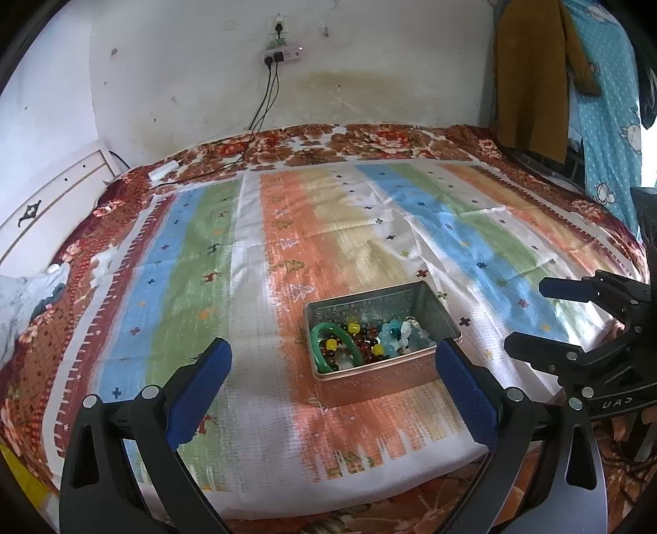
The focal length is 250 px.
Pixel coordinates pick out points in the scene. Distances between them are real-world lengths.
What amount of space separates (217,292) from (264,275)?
0.079 meters

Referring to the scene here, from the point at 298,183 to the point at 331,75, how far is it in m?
0.658

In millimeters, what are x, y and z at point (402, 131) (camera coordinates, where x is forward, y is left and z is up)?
(999, -317, 641)

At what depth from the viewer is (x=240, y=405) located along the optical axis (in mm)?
224

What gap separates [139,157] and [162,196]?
1.664ft

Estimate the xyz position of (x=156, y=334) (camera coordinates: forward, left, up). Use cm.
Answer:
(28.9, 25.3, -9.1)

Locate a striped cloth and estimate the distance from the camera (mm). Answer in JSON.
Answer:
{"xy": [255, 263], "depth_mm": 414}

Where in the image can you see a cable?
(263, 107)

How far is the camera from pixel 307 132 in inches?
38.55

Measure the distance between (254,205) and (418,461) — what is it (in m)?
0.599

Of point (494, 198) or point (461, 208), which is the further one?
point (494, 198)

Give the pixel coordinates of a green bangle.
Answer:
[331, 344]

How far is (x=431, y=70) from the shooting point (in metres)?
0.899

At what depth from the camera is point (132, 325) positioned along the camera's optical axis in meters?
0.300

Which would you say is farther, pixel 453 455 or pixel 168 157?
pixel 168 157

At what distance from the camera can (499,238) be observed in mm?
463

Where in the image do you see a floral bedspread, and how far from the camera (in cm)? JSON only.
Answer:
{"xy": [349, 143], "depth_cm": 95.2}

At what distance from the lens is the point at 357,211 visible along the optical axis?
539mm

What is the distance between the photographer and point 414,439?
19.1 centimetres

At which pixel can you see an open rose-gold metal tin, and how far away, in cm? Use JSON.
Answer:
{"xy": [381, 384], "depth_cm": 21.5}

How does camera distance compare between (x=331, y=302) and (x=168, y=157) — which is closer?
(x=331, y=302)

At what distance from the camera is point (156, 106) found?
75.2 cm
